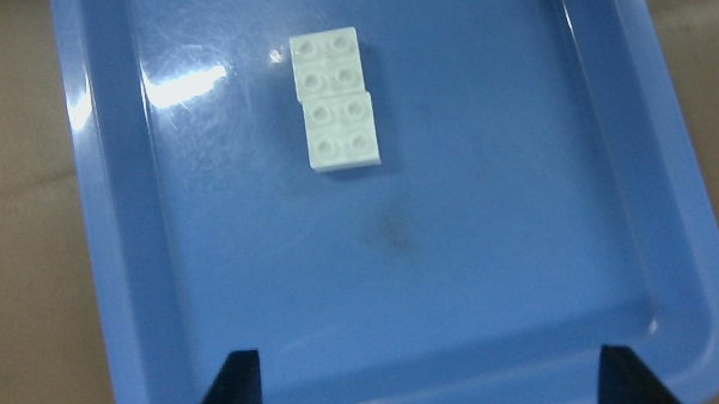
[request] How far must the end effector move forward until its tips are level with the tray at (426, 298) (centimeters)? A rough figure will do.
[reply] Around 10 centimeters.
